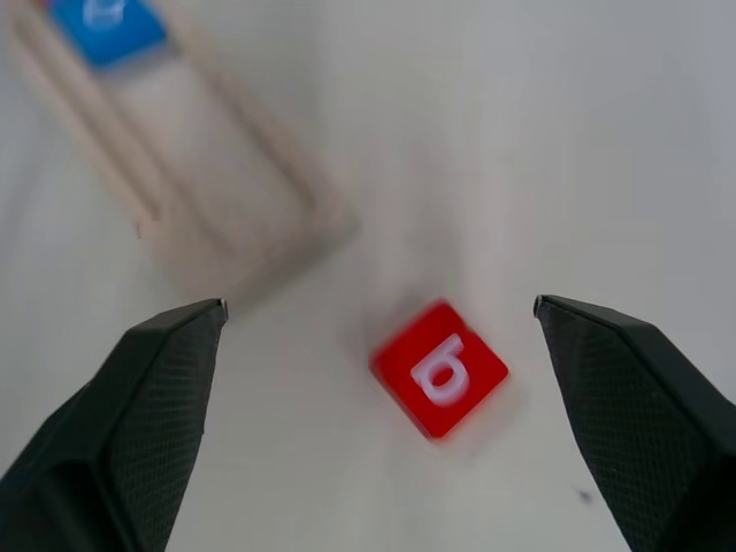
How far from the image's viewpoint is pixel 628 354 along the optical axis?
0.070 metres

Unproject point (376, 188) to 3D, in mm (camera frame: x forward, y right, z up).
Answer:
(174, 6, 34)

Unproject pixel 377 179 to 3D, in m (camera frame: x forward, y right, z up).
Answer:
(0.175, 0.006, 0.037)

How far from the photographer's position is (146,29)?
0.186 m

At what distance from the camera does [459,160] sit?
181 mm

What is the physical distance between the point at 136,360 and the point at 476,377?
100mm

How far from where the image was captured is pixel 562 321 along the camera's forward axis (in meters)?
0.094

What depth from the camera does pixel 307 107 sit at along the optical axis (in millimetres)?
185

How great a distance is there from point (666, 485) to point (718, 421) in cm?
1.2

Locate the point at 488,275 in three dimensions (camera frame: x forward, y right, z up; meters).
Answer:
(0.165, 0.046, 0.000)

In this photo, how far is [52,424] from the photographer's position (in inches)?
2.37

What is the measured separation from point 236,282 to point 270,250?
0.017 meters

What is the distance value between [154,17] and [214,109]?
1.89 inches

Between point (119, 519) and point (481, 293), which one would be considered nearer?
point (119, 519)

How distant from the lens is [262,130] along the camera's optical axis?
0.593ft

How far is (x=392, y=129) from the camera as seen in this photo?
183 mm

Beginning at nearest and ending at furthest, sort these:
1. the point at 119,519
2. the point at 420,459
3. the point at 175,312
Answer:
the point at 119,519 → the point at 175,312 → the point at 420,459

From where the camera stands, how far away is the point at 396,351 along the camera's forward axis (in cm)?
14.2

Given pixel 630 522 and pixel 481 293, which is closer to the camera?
pixel 630 522

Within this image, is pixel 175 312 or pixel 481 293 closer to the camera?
pixel 175 312

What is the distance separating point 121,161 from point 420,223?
0.387 ft

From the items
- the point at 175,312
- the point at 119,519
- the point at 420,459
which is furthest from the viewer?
the point at 420,459
